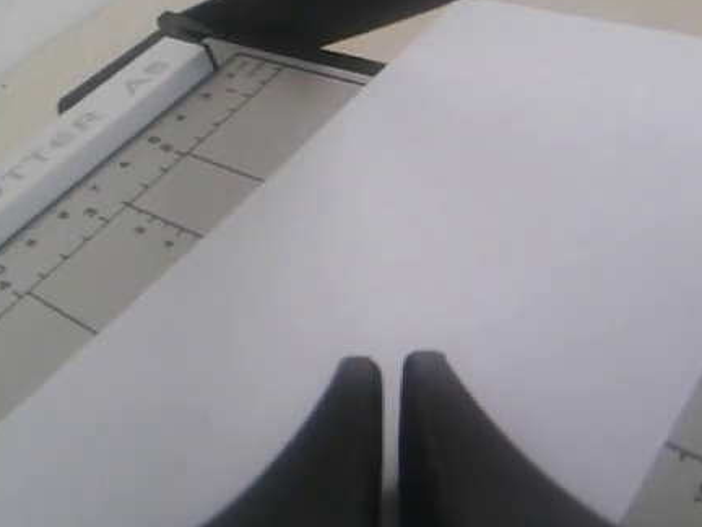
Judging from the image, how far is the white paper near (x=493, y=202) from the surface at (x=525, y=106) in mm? 35
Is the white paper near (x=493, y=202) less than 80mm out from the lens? no
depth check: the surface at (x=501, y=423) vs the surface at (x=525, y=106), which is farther surface at (x=525, y=106)
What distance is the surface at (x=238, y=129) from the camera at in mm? 212
